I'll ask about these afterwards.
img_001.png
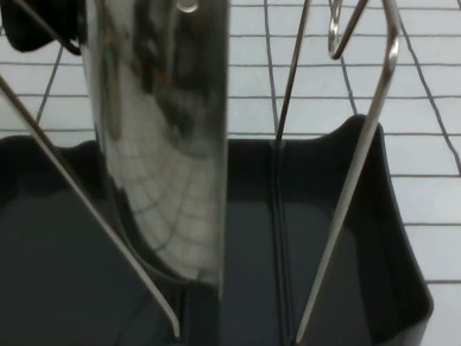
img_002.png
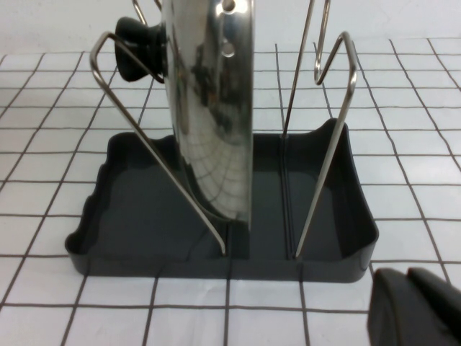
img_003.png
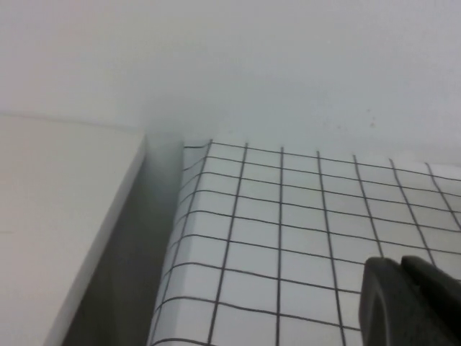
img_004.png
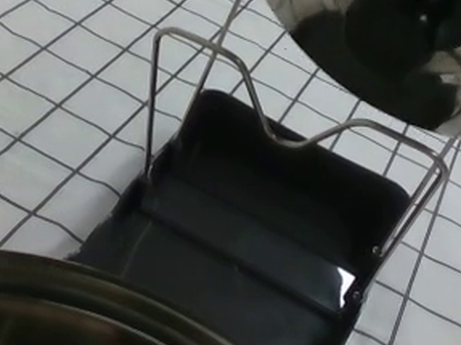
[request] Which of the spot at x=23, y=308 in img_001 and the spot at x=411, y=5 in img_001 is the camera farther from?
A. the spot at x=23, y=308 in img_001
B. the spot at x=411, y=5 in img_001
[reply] B
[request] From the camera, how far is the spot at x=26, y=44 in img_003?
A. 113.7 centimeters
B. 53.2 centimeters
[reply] B
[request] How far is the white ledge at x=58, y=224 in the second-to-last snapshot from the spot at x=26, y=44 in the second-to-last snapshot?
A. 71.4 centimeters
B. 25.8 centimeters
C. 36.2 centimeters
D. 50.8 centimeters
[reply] B
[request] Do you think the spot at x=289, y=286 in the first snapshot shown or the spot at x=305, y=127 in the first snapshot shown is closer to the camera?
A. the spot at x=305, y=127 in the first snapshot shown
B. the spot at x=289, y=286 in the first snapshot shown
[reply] B
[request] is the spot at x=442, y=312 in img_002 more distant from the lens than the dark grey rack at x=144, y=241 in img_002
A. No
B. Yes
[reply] A
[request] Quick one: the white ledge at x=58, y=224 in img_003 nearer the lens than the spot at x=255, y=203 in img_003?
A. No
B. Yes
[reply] B
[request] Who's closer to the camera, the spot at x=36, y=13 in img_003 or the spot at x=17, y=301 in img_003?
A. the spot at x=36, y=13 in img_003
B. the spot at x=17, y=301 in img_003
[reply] B
